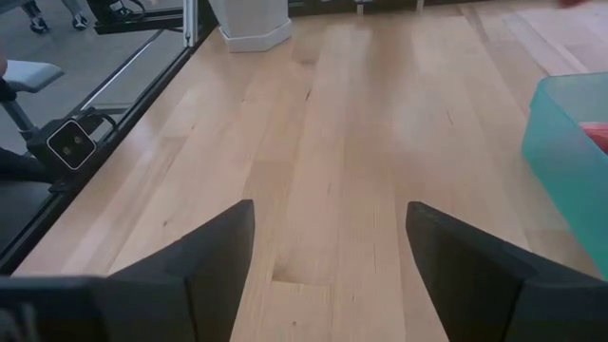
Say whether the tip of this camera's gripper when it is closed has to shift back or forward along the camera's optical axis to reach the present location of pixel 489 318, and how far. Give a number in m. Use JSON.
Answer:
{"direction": "back", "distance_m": 0.043}

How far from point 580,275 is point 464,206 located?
0.212m

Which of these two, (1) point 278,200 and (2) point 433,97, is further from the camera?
(2) point 433,97

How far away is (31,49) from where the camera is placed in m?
3.284

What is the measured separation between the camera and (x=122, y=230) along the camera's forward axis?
0.930 ft

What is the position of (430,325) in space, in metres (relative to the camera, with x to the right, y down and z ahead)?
(0.081, 0.099, 0.194)

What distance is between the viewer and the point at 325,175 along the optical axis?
0.991 ft

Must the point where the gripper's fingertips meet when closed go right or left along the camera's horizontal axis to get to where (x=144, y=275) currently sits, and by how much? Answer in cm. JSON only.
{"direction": "left", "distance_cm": 4.1}

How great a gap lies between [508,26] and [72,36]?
4345 mm

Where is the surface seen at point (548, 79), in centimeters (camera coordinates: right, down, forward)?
(19.9, -7.4, 24.9)

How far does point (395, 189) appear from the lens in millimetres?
278

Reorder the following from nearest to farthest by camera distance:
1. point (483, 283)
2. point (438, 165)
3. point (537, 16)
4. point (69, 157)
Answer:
point (483, 283)
point (438, 165)
point (69, 157)
point (537, 16)

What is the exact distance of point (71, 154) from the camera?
33.4cm

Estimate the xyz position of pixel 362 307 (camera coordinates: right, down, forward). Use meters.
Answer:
(0.039, 0.093, 0.208)

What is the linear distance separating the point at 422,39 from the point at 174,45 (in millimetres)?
451

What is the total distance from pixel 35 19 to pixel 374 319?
15.796ft

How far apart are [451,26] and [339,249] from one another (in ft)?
1.453

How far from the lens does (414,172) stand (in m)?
0.290

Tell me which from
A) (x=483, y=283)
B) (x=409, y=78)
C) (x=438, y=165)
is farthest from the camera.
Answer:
(x=409, y=78)

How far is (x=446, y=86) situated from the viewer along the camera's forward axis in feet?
1.247

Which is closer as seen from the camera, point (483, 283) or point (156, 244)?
point (483, 283)

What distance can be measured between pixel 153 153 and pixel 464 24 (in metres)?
0.505

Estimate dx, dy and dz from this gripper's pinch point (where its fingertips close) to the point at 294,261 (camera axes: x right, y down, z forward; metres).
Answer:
(-0.018, 0.052, 0.130)

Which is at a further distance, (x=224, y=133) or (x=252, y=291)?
(x=224, y=133)

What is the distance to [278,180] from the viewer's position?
0.305 metres

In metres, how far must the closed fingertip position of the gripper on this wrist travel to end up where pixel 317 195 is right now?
0.176

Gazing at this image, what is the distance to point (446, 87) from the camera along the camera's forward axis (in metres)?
0.378
